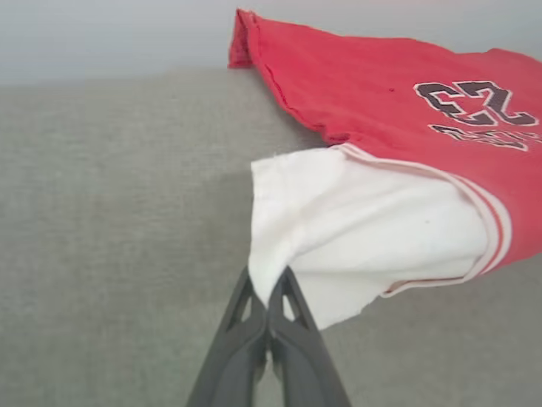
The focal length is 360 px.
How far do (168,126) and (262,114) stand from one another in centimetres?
7.0

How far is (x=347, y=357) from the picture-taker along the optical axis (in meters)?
0.197

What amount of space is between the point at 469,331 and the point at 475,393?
0.034m

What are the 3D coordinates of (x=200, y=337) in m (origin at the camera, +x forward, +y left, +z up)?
(0.194, 0.039, -0.073)

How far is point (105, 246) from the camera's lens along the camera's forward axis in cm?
21.6

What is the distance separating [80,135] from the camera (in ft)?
0.842

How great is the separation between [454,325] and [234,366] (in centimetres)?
18.9

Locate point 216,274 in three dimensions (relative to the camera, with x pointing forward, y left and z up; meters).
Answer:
(0.212, 0.032, -0.042)

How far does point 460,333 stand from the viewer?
0.682ft

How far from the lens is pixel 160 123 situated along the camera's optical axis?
268 mm

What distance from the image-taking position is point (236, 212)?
0.234m

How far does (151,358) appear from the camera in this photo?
0.187 metres

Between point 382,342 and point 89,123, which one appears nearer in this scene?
point 382,342

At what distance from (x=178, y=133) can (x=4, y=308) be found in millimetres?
151

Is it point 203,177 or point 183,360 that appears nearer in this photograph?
point 183,360

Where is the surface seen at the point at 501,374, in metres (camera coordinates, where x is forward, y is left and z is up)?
(0.200, -0.132, -0.097)

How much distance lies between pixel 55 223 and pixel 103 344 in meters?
0.083

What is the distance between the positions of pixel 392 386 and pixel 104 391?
0.150 metres

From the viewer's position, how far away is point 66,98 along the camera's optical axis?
27.4 cm

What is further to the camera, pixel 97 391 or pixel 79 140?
pixel 79 140

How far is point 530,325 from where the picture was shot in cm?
21.3
